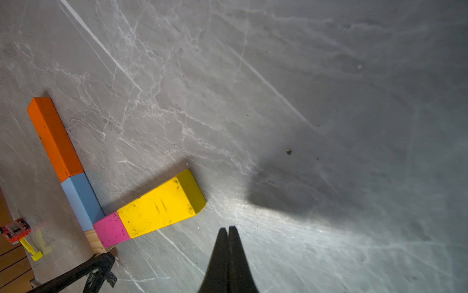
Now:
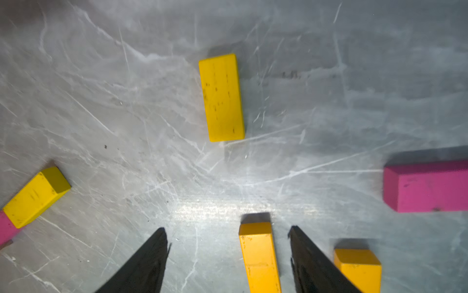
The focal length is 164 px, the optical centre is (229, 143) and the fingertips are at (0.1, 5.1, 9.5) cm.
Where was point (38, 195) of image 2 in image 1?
[166, 209]
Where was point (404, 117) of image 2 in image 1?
out of view
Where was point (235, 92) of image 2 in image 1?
out of view
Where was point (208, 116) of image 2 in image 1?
out of view
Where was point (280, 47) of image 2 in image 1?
out of view
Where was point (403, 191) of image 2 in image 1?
out of view
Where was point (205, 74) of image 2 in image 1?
out of view
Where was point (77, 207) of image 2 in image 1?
[208, 230]
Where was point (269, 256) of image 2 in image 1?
out of view
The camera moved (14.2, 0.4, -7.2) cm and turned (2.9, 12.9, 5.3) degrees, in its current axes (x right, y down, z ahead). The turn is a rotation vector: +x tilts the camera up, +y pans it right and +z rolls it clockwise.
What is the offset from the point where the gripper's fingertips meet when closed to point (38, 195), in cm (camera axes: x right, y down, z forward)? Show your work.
Same point in image 1: (166, 209)
Lens distortion: small
Corrected for the turn = (166, 209) rotated by (-2.9, -12.9, -5.3) degrees = (125, 236)
Parallax in x = 125 - 38 = 87 px
Pixels from centre = 125 - 229 = -104 px
Depth = (focal length · move right - pixels from centre · move ahead) / parallax = (164 · 14.2 - (-104) · (-7.2)) / 87 = (2328.8 - 748.8) / 87 = 1580 / 87 = 18.2 cm
Right of the camera ≈ -21.2 cm
Down from the camera ≈ 5.5 cm
Offset = (right, down, depth) - fingertips = (-21.2, 5.5, 18.2) - (0.1, 5.1, 9.5) = (-21.3, 0.4, 8.7) cm
Would closing now pinch that exact spot? no
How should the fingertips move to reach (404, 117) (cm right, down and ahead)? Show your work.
Same point in image 1: out of view, so can't triangulate
Depth ≈ 11.9 cm
Right of the camera ≈ 12.8 cm
Down from the camera ≈ -1.7 cm
Offset = (right, down, depth) - fingertips = (12.8, -1.7, 11.9) - (0.1, 5.1, 9.5) = (12.7, -6.8, 2.4) cm
Would closing now pinch that exact spot? no
